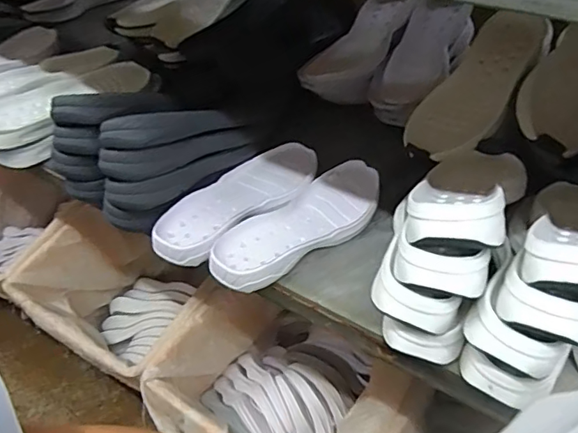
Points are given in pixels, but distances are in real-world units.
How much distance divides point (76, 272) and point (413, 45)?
1.056 metres

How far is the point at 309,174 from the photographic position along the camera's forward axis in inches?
28.42

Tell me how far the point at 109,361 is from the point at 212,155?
0.587m

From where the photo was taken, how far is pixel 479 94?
67.7 cm

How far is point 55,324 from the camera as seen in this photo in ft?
3.667

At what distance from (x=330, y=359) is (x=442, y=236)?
31.54 inches

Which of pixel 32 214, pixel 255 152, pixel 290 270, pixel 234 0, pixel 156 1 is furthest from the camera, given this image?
pixel 32 214

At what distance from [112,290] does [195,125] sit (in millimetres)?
997

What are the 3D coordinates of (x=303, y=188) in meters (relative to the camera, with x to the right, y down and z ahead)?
(0.021, -0.039, 0.699)

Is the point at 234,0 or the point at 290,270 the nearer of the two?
the point at 290,270

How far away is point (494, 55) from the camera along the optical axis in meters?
0.691

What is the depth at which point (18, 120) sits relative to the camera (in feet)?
2.684

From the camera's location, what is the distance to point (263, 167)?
74.8 centimetres

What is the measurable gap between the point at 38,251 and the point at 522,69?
1.165m

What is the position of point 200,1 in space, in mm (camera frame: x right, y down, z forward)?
(-183, -447, 1056)

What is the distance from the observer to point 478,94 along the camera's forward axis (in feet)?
2.226

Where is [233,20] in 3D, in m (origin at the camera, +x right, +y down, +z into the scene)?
(-0.104, -0.368, 0.952)

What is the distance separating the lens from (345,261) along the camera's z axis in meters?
0.618

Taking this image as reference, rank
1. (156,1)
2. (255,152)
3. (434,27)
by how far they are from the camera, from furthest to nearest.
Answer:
(156,1) → (434,27) → (255,152)

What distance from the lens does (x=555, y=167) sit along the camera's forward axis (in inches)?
26.83

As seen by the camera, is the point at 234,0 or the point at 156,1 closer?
the point at 234,0

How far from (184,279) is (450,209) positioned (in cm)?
123.6

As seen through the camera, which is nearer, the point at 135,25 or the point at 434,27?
the point at 434,27
